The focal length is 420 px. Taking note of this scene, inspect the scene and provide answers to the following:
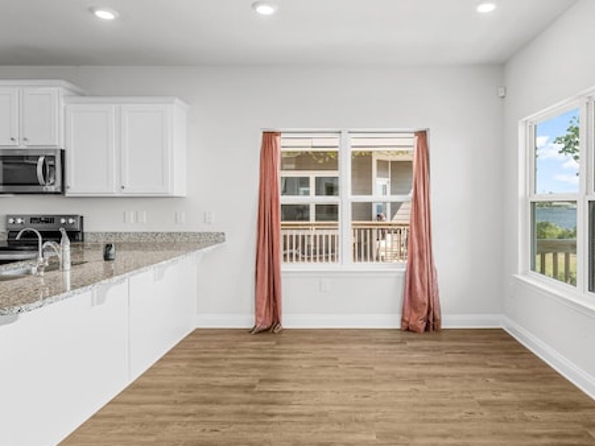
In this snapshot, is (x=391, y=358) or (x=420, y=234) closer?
(x=391, y=358)

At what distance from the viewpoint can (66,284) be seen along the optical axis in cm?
209

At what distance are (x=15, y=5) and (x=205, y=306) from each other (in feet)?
9.44

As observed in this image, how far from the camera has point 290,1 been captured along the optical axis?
2886mm

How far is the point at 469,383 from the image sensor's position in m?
2.86

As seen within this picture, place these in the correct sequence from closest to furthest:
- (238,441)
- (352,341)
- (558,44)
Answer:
(238,441) → (558,44) → (352,341)

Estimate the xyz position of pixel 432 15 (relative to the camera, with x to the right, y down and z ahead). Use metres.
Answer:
(0.99, -1.53, 2.96)

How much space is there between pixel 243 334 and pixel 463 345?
2044 mm

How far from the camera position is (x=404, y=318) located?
13.5ft

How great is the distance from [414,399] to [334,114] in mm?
2710

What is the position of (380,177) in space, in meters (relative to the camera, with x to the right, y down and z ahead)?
(0.88, -0.48, 4.37)

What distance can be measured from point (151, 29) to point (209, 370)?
269 centimetres

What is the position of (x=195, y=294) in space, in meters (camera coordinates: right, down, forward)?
(-1.00, 0.71, 4.39)

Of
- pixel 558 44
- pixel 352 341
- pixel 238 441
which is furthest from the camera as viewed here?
pixel 352 341

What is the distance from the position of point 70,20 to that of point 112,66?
3.42 feet

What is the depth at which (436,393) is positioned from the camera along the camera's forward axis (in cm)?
272

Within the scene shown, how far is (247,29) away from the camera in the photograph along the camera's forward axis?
3373 millimetres

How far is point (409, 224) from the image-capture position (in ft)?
13.9

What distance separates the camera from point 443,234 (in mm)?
4124

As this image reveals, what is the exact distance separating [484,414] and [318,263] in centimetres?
234

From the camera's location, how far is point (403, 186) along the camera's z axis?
4.32 meters

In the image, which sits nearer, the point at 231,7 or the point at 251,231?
the point at 231,7
